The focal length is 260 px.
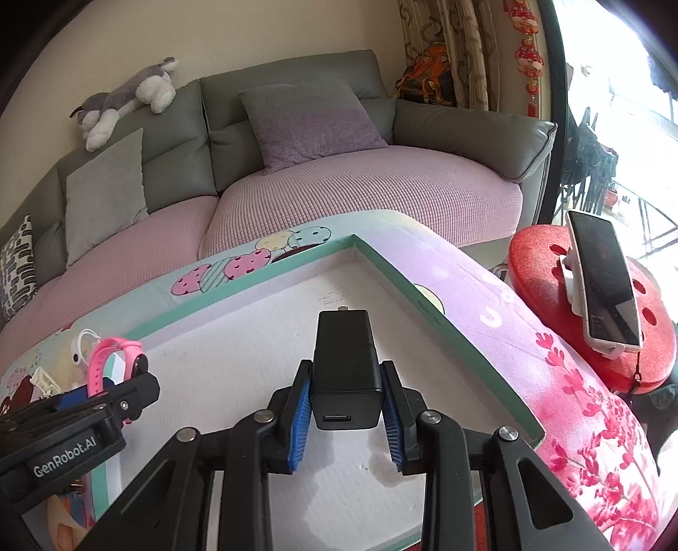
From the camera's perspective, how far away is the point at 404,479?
118 mm

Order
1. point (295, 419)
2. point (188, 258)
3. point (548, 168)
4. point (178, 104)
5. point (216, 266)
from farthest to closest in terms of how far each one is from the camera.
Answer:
1. point (178, 104)
2. point (548, 168)
3. point (188, 258)
4. point (216, 266)
5. point (295, 419)

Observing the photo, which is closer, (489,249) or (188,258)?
(188,258)

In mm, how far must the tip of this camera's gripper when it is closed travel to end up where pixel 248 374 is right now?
94

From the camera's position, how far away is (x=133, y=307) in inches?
11.06

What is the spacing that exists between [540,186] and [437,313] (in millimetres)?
779

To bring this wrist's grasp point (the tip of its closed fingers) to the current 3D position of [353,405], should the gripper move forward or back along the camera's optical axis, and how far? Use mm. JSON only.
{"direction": "back", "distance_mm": 28}

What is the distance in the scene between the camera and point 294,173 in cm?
60.6

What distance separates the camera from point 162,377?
0.188 meters

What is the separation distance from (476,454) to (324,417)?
67 millimetres

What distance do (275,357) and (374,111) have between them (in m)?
1.049

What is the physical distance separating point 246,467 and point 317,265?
0.208 meters

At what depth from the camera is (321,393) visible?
97 millimetres

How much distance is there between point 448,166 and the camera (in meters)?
0.547

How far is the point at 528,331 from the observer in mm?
173

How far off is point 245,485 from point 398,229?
322mm

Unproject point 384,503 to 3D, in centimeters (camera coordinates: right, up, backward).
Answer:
(2.3, -11.2, -11.0)

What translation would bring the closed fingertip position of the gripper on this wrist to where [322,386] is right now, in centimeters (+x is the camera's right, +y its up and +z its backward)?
(-1.0, 0.2, 3.0)

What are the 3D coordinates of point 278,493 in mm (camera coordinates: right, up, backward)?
(-38, -114, -119)

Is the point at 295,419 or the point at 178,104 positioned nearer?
the point at 295,419

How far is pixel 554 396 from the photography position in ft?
0.420

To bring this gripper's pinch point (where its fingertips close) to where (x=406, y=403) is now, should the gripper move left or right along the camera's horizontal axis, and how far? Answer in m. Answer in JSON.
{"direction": "right", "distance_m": 0.021}

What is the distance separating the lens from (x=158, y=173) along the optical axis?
2.212 feet

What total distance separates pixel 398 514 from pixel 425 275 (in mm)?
201

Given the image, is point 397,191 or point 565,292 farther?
point 397,191

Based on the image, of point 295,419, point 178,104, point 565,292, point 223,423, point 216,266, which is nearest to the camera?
point 295,419

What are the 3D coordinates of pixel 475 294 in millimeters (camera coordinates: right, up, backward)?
(118, 4, -212)
